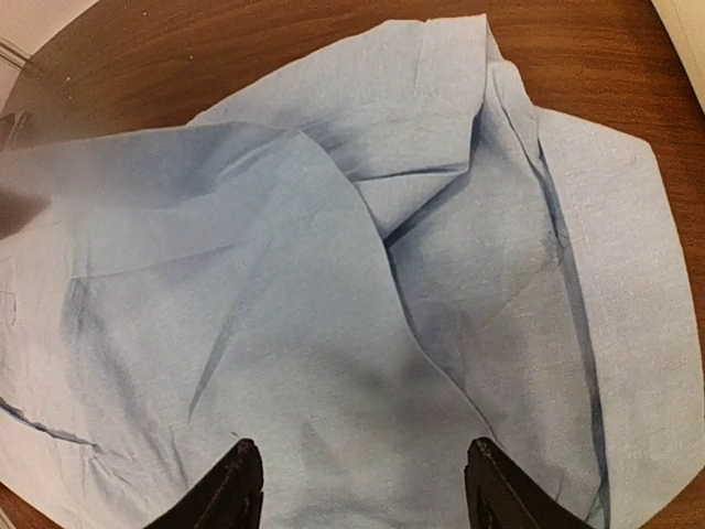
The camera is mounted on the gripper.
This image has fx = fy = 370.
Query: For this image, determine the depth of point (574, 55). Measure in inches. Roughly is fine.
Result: Roughly 5 inches.
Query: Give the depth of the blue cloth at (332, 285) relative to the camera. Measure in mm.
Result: It's roughly 134 millimeters from the lens.
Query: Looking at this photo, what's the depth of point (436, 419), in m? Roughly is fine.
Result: Somewhere near 0.12 meters.
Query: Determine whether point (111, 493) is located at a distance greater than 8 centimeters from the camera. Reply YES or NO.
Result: YES
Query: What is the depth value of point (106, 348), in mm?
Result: 170 millimeters from the camera.
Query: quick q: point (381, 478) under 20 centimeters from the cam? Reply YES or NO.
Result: YES
